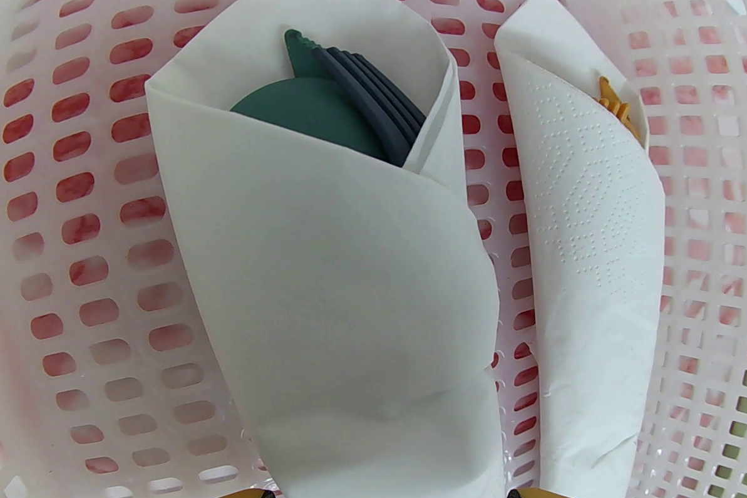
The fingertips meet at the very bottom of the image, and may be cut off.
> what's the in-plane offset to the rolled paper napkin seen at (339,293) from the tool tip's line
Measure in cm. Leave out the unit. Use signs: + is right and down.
[-0.3, -5.3]
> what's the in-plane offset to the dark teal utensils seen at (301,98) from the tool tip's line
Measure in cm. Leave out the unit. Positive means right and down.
[-1.1, -8.4]
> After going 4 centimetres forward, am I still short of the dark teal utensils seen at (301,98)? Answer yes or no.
No.
